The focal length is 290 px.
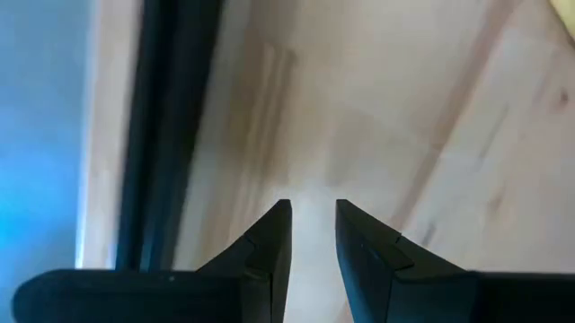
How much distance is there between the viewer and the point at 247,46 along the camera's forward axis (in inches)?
4.10

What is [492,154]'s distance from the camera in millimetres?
115

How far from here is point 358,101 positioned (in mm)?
110

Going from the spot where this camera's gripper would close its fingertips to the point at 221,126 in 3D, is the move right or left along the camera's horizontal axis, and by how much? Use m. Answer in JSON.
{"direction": "left", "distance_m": 0.037}

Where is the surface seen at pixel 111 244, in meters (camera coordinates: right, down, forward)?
(-0.076, 0.035, 0.124)

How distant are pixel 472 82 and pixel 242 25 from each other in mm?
86

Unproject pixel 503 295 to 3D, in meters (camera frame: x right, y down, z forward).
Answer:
(0.026, 0.016, 0.035)

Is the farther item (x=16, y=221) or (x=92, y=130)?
(x=16, y=221)

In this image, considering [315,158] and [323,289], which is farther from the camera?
[323,289]

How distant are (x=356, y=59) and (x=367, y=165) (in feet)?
0.136

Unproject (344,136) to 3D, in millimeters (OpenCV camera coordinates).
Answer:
(22, -11, 114)

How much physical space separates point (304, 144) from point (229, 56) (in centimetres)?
4.3

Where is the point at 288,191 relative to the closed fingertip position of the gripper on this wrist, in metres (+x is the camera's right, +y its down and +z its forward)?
(-0.010, -0.007, 0.014)

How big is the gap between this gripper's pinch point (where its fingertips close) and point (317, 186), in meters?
0.016

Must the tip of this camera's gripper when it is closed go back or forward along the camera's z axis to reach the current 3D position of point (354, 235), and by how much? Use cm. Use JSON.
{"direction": "back", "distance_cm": 3.1}

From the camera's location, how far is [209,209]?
0.127m

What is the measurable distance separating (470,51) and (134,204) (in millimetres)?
141

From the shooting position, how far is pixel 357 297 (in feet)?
0.258

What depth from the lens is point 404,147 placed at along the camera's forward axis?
115 millimetres

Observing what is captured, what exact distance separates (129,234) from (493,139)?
15.4 centimetres

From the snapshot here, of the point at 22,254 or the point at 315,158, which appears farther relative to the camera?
the point at 22,254

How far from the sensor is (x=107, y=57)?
102 millimetres

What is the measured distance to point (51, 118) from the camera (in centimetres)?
11.7

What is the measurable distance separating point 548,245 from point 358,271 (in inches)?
4.33

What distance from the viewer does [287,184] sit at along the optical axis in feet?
0.400
